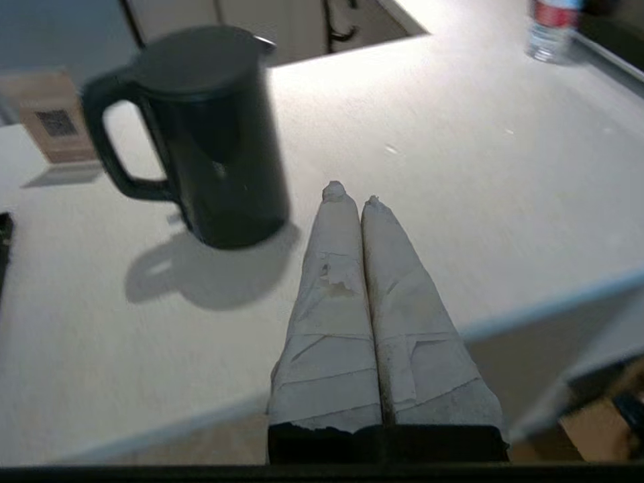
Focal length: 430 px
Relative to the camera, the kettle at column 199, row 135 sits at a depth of 41.8 centimetres.
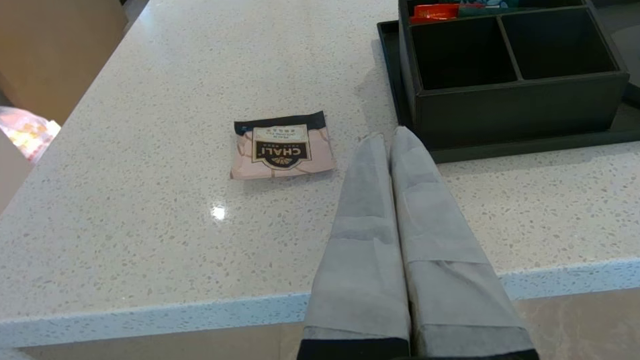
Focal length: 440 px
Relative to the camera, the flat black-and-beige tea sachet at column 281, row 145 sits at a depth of 40.6 centimetres.
